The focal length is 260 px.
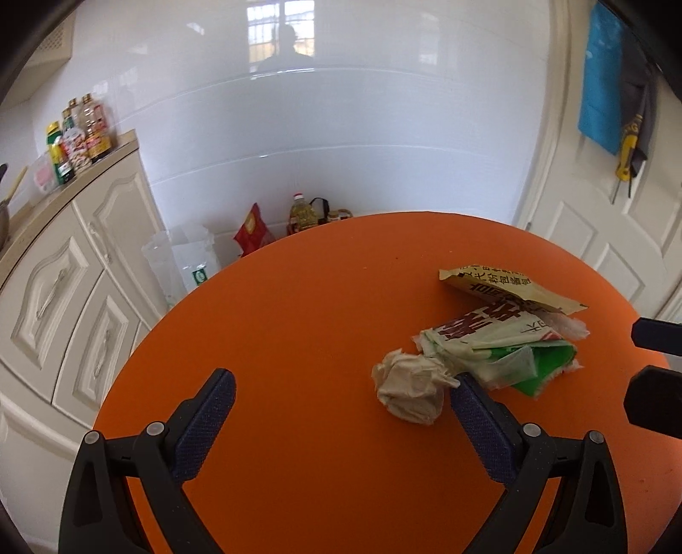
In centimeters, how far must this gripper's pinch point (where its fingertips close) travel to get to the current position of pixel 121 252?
85.2

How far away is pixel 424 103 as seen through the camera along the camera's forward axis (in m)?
0.787

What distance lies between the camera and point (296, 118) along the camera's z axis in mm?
764

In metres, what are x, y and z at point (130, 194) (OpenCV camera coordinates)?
(-0.713, -0.325, 0.647)

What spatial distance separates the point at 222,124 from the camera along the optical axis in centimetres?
70.8

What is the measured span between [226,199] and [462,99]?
39.14 inches

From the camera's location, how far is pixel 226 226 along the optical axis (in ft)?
3.273

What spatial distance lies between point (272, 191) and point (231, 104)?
0.374 metres

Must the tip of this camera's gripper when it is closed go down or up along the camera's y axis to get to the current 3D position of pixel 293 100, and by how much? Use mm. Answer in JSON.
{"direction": "up", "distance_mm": 661}

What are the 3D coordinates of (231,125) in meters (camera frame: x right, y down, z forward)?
(-0.377, -0.555, 0.724)

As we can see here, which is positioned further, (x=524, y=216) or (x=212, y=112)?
(x=524, y=216)

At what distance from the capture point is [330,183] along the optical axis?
3.198ft

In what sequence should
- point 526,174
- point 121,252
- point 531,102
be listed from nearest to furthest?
point 121,252
point 531,102
point 526,174

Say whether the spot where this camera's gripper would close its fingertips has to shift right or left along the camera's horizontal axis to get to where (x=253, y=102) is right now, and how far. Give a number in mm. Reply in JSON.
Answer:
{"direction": "left", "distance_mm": 295}

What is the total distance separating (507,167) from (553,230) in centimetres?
38.4

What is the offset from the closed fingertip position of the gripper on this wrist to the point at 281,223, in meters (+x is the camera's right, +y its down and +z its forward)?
(-0.257, -0.314, 0.921)

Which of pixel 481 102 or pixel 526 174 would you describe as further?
pixel 526 174

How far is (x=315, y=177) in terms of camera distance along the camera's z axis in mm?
945

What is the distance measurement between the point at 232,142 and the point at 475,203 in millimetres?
1100

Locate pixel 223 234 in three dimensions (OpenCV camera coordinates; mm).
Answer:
(-495, -239, 1020)

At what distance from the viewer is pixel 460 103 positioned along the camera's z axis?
79.4 cm

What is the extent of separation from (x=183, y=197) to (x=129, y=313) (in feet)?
1.562

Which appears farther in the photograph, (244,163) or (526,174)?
(526,174)

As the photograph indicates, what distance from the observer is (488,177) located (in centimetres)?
106.5

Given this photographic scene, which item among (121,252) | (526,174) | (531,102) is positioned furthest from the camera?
(526,174)

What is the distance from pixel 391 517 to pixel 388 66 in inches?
41.76

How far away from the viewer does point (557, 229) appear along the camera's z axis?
0.998m
